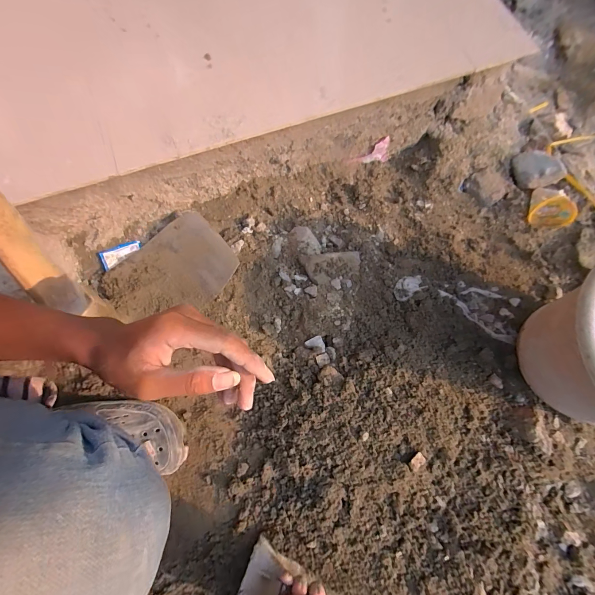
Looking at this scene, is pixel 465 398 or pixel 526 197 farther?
pixel 526 197

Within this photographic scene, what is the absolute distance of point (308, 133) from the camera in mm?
540

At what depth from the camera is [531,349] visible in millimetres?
477

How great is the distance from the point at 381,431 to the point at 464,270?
13.35 inches

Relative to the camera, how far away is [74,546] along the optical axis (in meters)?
0.136

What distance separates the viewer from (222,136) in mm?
480

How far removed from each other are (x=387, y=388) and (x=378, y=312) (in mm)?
132

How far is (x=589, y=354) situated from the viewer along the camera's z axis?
0.342 meters

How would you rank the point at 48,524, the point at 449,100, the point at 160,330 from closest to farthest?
1. the point at 48,524
2. the point at 160,330
3. the point at 449,100

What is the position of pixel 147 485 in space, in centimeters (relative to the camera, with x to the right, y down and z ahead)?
(-8.7, 10.9, 18.0)

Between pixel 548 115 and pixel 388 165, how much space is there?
351mm

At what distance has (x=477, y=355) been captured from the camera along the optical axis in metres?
0.521

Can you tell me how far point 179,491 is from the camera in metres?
0.485

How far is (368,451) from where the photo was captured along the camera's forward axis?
468mm

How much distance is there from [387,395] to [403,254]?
0.275 metres

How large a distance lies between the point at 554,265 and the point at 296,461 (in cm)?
59.0

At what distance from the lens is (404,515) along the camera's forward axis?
0.463 m

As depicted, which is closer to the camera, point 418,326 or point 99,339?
point 99,339

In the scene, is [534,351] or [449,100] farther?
[449,100]

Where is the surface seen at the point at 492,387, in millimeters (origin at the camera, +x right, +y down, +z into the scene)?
(327, 150, 517)

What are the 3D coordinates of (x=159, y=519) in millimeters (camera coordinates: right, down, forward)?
(-81, 129, 180)

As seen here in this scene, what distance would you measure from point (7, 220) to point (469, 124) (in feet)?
2.444

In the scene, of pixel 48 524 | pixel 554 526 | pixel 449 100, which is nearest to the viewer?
pixel 48 524
